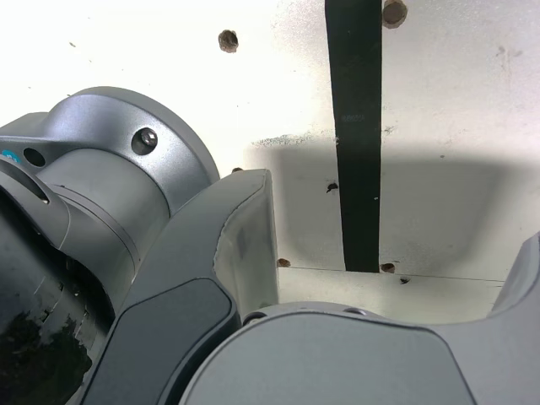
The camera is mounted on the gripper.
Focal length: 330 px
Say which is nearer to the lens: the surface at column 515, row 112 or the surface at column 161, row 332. surface at column 161, row 332
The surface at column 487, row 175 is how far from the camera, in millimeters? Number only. 146
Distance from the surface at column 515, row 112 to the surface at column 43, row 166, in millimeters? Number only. 215
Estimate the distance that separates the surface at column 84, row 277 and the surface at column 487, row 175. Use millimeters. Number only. 175
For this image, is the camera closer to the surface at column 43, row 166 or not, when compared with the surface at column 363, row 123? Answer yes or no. no
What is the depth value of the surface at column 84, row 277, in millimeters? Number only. 125
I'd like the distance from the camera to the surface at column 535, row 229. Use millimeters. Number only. 157
